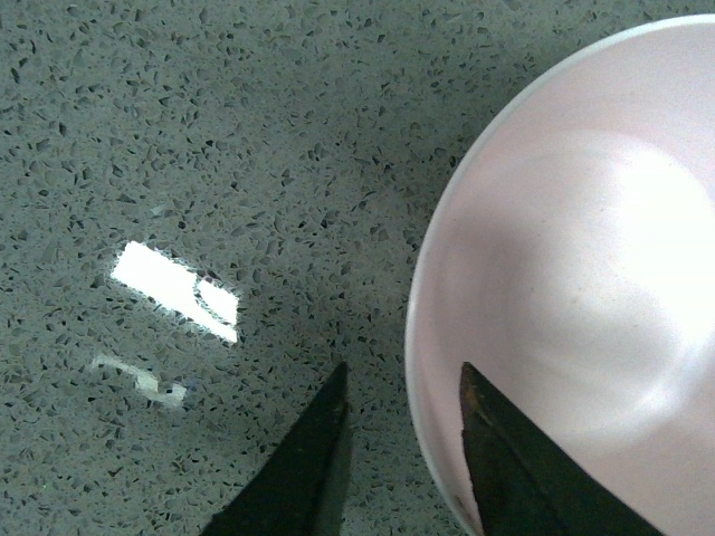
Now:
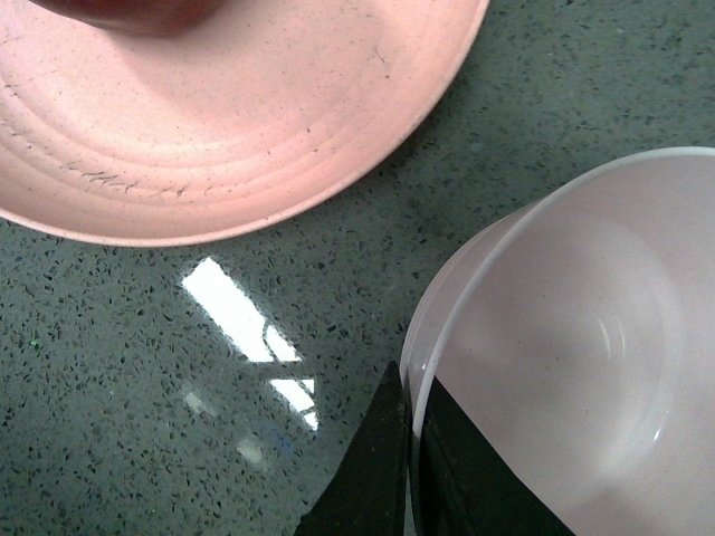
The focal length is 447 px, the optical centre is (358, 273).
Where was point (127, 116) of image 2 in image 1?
out of view
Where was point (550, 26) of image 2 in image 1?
out of view
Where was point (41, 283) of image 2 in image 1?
out of view
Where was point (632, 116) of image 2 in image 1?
out of view
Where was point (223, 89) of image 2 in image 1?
out of view
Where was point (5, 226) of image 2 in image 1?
out of view
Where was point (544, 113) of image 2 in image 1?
out of view
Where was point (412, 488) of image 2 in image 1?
on the gripper
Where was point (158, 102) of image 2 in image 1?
out of view
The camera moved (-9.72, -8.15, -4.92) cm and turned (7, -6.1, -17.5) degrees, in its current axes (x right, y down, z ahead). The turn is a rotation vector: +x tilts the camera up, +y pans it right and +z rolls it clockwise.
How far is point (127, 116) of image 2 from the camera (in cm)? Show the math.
Same point in image 1: out of view, so can't triangulate
Depth ≈ 16.6 cm
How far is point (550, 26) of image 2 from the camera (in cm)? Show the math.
Same point in image 1: out of view, so can't triangulate
Depth ≈ 17.6 cm
